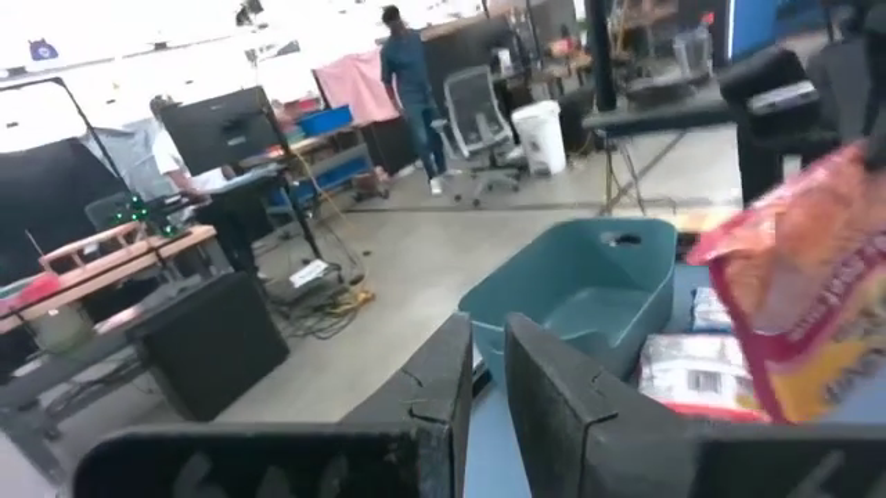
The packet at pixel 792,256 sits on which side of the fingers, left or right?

right

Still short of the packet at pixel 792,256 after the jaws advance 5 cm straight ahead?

Yes.

